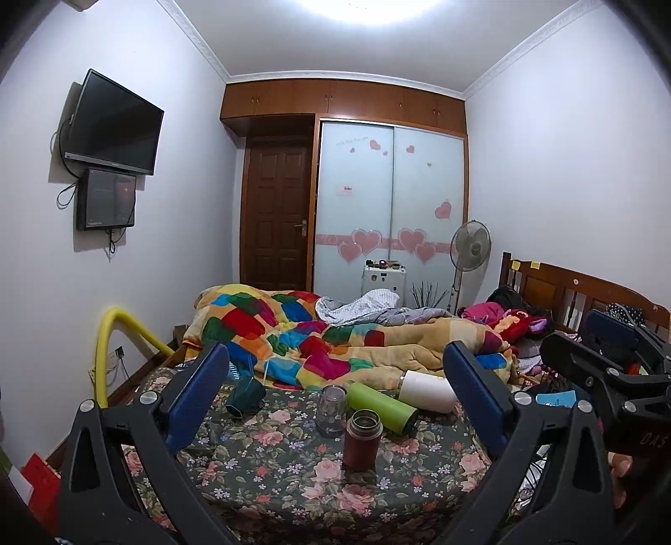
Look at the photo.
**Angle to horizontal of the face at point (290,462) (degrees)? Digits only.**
0

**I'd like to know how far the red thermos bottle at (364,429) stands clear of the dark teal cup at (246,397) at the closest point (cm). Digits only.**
23.2

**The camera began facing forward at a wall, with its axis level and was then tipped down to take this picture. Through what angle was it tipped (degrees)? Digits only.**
13

